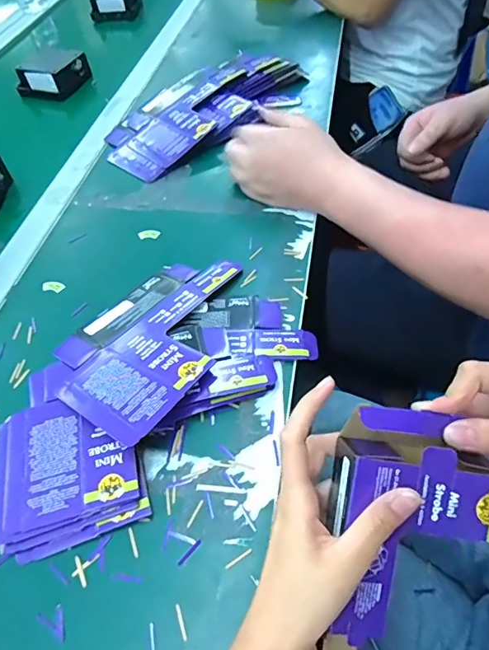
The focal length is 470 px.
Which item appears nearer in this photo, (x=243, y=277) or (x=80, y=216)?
(x=243, y=277)

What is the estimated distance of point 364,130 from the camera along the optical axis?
100.3 cm

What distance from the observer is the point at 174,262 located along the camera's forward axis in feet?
1.624

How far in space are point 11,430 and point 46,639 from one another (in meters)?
0.148

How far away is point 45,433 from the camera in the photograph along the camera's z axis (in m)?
0.365

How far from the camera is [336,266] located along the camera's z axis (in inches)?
24.91

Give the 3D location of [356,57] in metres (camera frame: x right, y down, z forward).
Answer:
(0.227, -0.542, 0.949)

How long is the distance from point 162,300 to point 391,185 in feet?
0.801

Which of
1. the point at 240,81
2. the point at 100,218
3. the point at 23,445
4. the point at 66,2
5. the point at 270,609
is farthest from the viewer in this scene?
the point at 66,2

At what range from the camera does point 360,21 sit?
32.92 inches

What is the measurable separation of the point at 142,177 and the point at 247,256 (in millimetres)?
192

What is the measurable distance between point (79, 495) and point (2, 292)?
253mm

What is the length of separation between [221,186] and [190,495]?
36.7 centimetres

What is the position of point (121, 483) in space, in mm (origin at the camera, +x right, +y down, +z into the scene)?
(-87, 112, 335)

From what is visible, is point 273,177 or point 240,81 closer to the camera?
point 273,177

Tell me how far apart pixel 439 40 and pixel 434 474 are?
3.036 ft

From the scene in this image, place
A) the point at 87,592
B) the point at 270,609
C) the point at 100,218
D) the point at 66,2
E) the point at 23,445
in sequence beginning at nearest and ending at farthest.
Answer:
the point at 270,609 → the point at 87,592 → the point at 23,445 → the point at 100,218 → the point at 66,2

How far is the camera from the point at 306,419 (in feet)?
0.899

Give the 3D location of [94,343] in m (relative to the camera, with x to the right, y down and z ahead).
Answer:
(-0.130, 0.016, 0.411)

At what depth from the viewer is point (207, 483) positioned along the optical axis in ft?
1.146

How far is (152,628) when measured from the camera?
0.295 m

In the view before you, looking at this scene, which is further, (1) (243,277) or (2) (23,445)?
(1) (243,277)

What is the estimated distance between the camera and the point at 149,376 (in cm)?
37.4
